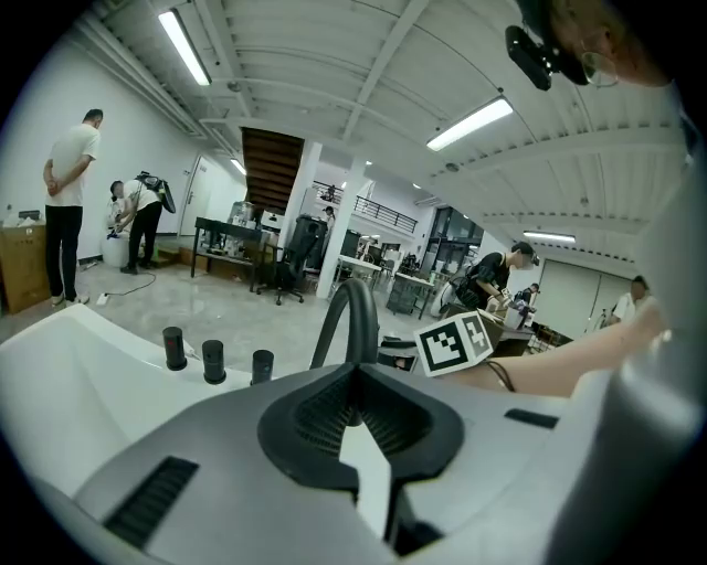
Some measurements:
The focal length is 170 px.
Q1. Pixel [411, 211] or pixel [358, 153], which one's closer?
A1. pixel [358, 153]

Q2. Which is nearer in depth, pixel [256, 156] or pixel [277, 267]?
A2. pixel [277, 267]

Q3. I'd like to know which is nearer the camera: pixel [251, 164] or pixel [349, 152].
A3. pixel [349, 152]

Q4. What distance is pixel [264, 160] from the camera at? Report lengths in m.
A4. ~3.00 meters

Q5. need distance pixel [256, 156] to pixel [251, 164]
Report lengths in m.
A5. ~0.32 meters

